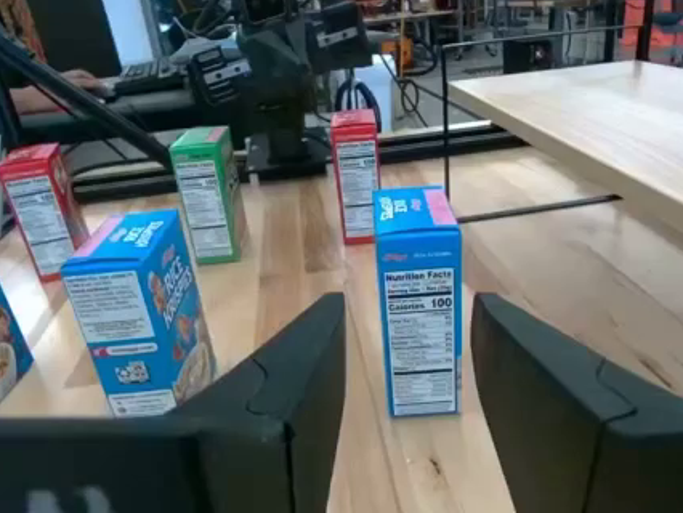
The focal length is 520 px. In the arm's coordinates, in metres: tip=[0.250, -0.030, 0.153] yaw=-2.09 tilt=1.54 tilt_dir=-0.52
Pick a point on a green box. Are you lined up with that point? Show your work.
Green box: pixel (201, 151)
Where the gripper would land, going straight down: below the image
Error right in the image ≈ -0.165 m
Error up in the image ≈ 0.371 m
Image right, in the arm's axes = (cos(yaw), sin(yaw)) = (cos(-2.09), sin(-2.09)) = (-0.496, -0.868)
Image up, in the arm's axes = (-sin(yaw), cos(yaw)) = (0.868, -0.496)
Move = error right · image right + error up · image up = -0.165 · (-0.496, -0.868) + 0.371 · (0.868, -0.496) = (0.404, -0.041) m
New position = tip + move = (0.250, -0.030) + (0.404, -0.041) = (0.654, -0.071) m
Length of the move = √(0.404² + (-0.041)²) = 0.406 m
Lined up (within 0.02 m)? 0.406 ≥ 0.02, so no
